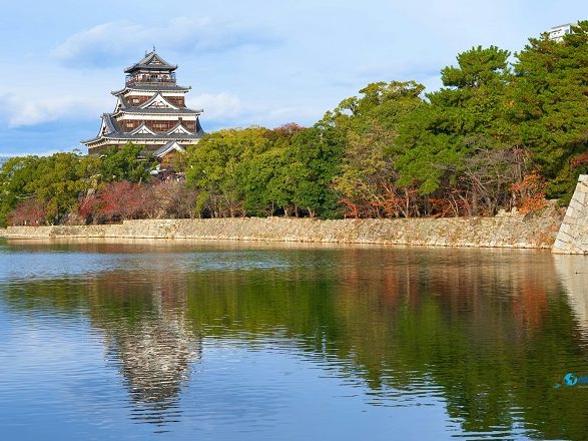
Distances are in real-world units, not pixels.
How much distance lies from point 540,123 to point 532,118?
69.5 inches

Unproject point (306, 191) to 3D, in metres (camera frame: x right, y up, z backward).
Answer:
(0.77, 1.82, -61.19)

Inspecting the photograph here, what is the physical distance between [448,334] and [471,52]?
118 ft

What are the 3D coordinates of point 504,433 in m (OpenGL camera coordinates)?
(2.22, -2.24, -10.13)

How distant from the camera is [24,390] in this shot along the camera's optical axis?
12.4m

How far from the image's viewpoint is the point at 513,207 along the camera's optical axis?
4704 cm

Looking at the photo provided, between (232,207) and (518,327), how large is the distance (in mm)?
57978

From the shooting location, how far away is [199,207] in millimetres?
75951

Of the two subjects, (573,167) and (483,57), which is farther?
(483,57)

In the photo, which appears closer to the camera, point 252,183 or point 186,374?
point 186,374

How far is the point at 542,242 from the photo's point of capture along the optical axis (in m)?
43.7

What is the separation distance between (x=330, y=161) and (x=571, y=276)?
33.8 m

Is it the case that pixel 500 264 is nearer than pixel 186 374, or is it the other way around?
pixel 186 374

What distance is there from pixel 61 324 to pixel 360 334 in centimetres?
605

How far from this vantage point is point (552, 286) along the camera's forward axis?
24608 mm

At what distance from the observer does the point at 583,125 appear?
3927 cm

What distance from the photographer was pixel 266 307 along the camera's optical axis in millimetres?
21371

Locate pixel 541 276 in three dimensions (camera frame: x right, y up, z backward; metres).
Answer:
(7.14, -1.60, -27.75)

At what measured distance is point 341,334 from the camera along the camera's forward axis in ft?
55.2

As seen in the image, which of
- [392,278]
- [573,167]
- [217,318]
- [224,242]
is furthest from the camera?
[224,242]

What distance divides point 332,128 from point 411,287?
3648cm

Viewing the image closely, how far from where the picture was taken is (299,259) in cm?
4088

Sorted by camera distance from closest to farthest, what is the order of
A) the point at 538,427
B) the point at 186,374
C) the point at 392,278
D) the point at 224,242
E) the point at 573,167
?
the point at 538,427 < the point at 186,374 < the point at 392,278 < the point at 573,167 < the point at 224,242
